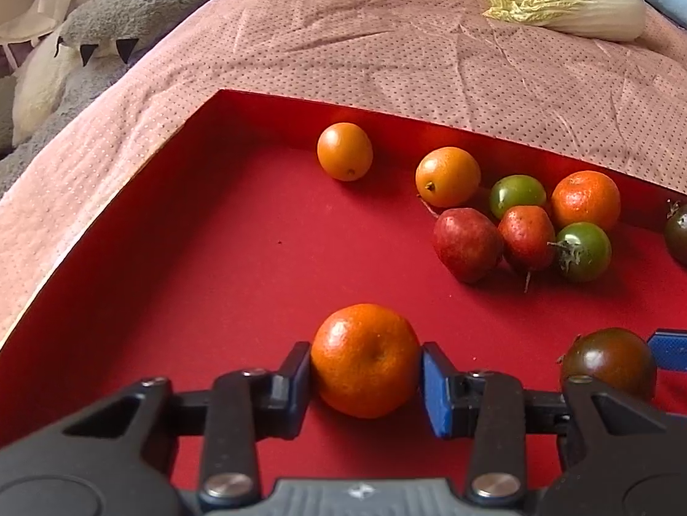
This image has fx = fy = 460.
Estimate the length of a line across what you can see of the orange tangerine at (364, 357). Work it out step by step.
Real span ~ 3.8 cm
Endpoints: (363, 418), (366, 303)
Span in pixels = sqrt((366 - 363)**2 + (418 - 303)**2) = 115 px
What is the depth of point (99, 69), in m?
0.66
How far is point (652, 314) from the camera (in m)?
0.21
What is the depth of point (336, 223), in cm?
23.2
